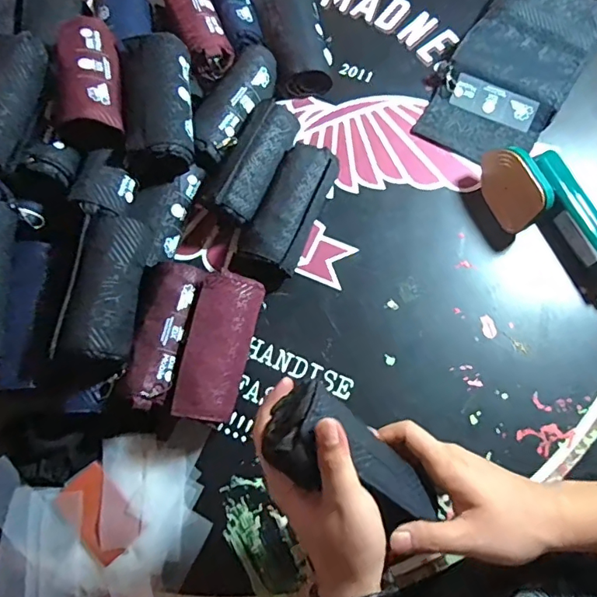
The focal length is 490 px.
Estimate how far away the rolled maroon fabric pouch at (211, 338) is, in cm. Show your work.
Edges: (236, 273), (196, 420)
Physical span ≈ 15.8 cm
Apparent span = √((236 - 196)² + (420 - 273)²) = 152 px
Distance from the camera = focal length · physical span / apparent span = 490 · 15.8 / 152 = 50.9 cm
